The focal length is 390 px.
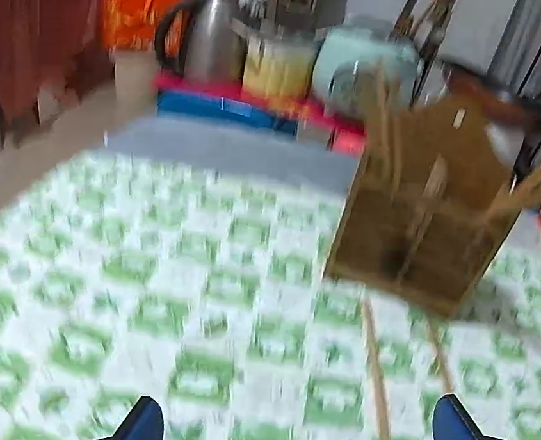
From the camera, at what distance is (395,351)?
30.5cm

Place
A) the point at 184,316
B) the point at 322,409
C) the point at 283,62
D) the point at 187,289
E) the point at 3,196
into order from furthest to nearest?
the point at 3,196
the point at 283,62
the point at 187,289
the point at 184,316
the point at 322,409

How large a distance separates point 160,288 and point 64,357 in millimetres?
100

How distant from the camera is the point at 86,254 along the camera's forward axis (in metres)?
0.333

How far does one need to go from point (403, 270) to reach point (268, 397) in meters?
0.175

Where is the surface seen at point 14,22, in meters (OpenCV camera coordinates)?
(-0.938, -0.782, 1.098)

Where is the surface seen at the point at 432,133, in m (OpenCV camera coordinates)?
(0.146, -0.085, 0.338)

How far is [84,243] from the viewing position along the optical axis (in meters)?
0.347

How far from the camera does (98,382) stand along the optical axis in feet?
0.752

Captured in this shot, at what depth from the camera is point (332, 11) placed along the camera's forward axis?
6.627ft

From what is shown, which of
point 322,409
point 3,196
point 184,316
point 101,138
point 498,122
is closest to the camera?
point 322,409

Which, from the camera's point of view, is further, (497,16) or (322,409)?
(497,16)

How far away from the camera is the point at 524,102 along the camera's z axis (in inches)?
29.06

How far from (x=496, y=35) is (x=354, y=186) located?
2.023 m

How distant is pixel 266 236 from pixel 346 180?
23.4 centimetres

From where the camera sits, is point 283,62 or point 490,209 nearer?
point 490,209

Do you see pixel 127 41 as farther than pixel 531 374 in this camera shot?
Yes

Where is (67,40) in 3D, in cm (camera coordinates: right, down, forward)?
(-90.5, -84.5, 147.8)

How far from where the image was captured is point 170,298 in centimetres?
30.5

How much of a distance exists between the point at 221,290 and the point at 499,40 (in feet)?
7.006

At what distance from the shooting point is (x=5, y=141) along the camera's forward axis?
1462 mm

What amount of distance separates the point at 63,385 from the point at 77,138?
156.0cm

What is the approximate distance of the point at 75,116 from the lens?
1710 millimetres
